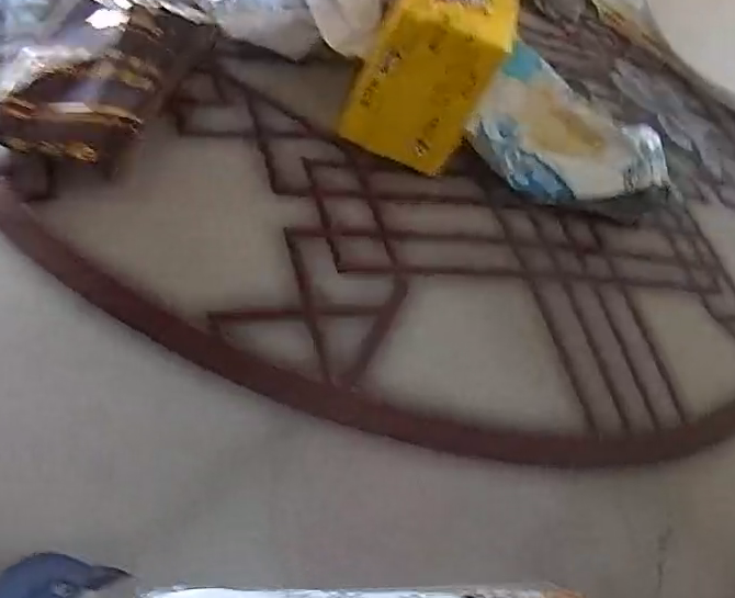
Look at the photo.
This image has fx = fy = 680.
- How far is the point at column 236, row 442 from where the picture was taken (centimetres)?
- Around 15.2 cm
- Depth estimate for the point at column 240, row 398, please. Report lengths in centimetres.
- Around 15.9 cm
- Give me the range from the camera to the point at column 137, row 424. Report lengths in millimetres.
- Around 147 mm
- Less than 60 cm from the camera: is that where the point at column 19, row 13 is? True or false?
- True
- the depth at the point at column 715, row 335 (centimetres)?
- Around 24.9 cm
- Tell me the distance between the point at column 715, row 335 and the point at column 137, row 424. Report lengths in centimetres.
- Around 21.9 cm
